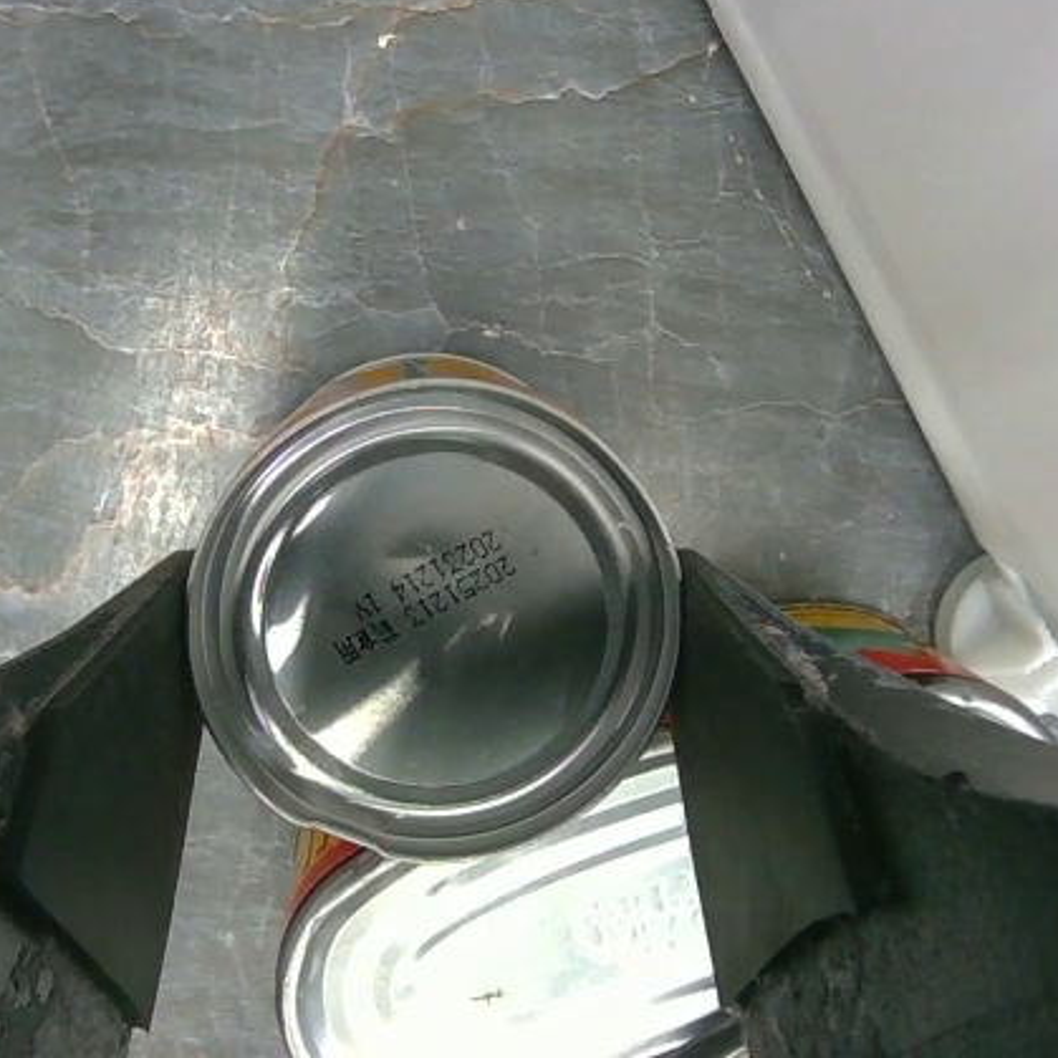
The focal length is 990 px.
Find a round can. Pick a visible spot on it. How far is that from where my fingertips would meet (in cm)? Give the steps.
Where the fingertips would meet: pixel (436, 577), depth ≈ 14.9 cm
Round can: pixel (433, 576), depth ≈ 12.7 cm
Ahead = object depth − fingertip depth = 12.7 − 14.9 = -2.2 cm
Right of the fingertips ≈ 0.0 cm
Down from the fingertips ≈ -0.3 cm
Straight-line distance = √(ahead² + right² + down²) = √((-2.2)² + 0.0² + (-0.3)²) = 2.2 cm
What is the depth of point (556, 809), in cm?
13.1
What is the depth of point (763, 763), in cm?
10.0
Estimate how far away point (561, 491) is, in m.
0.127
